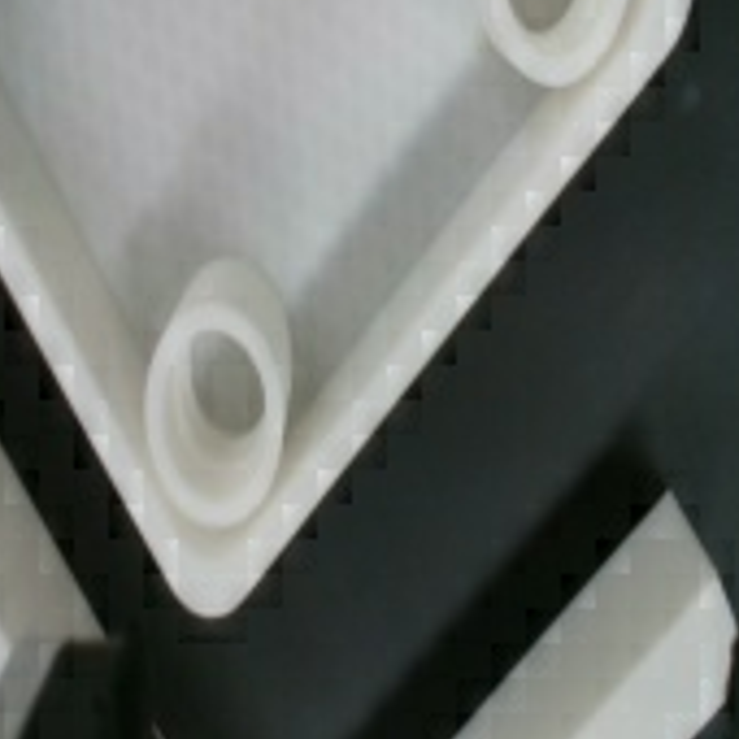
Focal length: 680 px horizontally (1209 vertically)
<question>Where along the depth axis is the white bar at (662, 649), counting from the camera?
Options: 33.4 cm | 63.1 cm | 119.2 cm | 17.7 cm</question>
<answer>17.7 cm</answer>
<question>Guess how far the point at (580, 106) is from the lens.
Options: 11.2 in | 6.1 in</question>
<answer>6.1 in</answer>
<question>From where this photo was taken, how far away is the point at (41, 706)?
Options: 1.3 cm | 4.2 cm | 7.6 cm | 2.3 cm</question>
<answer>7.6 cm</answer>
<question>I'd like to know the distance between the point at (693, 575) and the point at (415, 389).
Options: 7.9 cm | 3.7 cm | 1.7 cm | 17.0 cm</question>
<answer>7.9 cm</answer>
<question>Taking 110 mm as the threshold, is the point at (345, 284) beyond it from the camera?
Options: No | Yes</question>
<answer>Yes</answer>
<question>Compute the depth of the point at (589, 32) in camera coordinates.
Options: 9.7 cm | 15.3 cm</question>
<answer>15.3 cm</answer>
